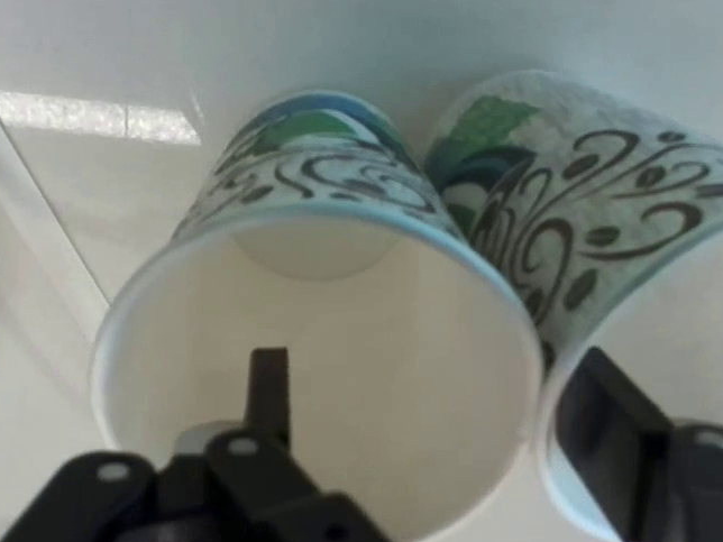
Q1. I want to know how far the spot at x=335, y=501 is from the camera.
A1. The spot at x=335, y=501 sits about 10.2 cm away.

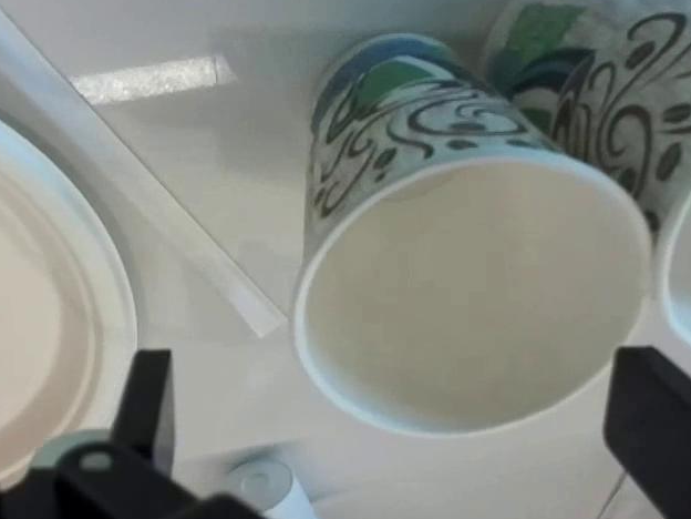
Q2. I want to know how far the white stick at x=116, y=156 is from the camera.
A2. The white stick at x=116, y=156 sits about 28.1 cm away.

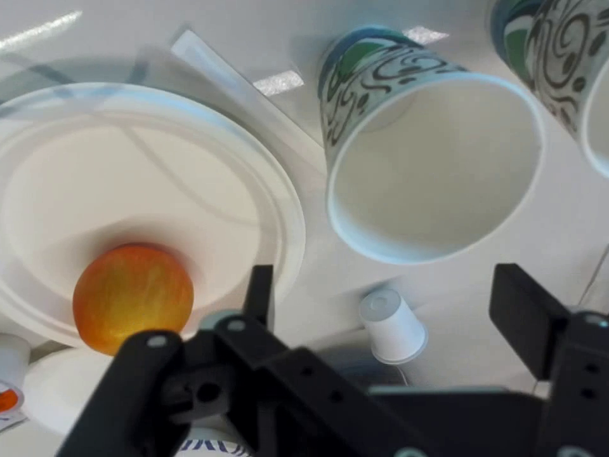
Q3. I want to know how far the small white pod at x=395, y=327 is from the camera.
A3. The small white pod at x=395, y=327 sits about 36.6 cm away.

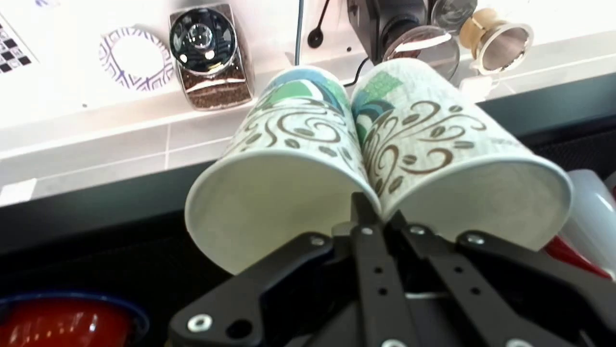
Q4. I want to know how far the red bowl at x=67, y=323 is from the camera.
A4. The red bowl at x=67, y=323 sits about 27.6 cm away.

